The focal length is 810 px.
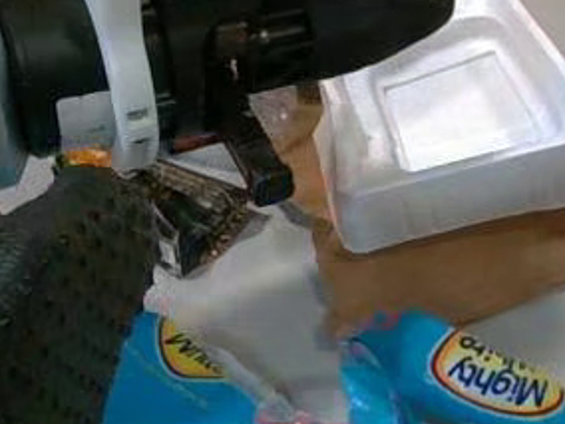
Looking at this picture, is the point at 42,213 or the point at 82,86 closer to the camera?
the point at 42,213

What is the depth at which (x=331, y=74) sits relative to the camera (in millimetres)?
245

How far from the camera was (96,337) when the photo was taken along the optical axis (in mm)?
85

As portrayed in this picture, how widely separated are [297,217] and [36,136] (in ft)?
0.499

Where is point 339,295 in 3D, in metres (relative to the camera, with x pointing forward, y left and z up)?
(0.294, -0.021, -0.030)

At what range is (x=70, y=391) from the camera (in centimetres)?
8.0

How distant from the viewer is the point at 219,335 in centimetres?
30.3

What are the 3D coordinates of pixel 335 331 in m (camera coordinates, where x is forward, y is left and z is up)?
(0.282, -0.019, -0.041)

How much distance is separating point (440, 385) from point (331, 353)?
0.161 ft

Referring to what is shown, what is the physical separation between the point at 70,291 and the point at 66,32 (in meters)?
0.142

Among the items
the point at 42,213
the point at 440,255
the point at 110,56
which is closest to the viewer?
the point at 42,213

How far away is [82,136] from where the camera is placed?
0.220 metres

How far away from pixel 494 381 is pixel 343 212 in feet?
0.295

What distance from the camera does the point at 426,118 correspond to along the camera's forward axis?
350 mm

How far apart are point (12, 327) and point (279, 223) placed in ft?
0.890

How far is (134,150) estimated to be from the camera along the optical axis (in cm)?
22.1

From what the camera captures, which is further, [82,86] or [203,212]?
[203,212]

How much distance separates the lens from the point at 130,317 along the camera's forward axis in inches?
3.75

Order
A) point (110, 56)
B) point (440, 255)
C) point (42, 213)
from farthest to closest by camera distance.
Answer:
1. point (440, 255)
2. point (110, 56)
3. point (42, 213)

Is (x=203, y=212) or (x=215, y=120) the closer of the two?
(x=215, y=120)

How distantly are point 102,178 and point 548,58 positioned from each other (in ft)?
0.874

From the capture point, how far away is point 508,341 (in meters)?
0.266

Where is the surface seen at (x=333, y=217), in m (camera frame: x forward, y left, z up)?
(0.306, -0.020, -0.002)
